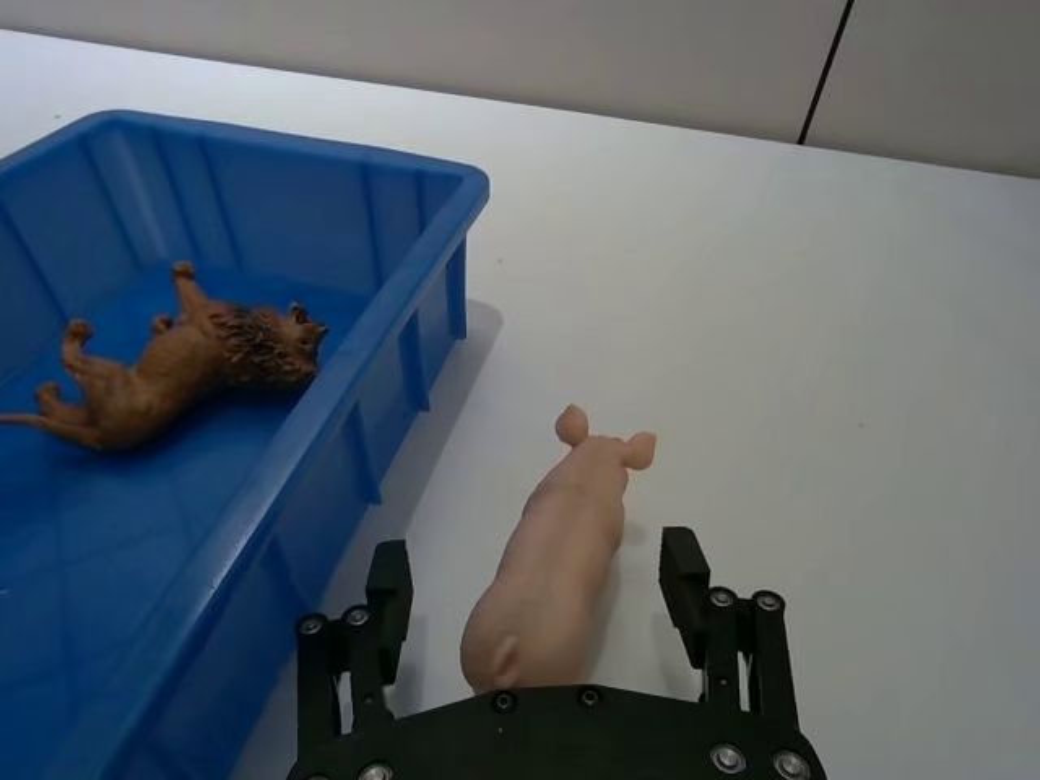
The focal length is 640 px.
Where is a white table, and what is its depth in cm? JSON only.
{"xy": [845, 327], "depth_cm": 32.1}
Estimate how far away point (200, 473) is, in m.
0.23
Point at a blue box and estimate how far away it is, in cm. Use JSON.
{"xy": [277, 137], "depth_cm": 26.5}
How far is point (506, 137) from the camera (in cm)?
44.6
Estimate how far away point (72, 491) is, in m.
0.22
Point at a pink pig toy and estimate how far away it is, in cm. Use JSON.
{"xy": [559, 535], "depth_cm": 17.3}
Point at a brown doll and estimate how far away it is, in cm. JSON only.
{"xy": [171, 369], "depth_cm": 23.6}
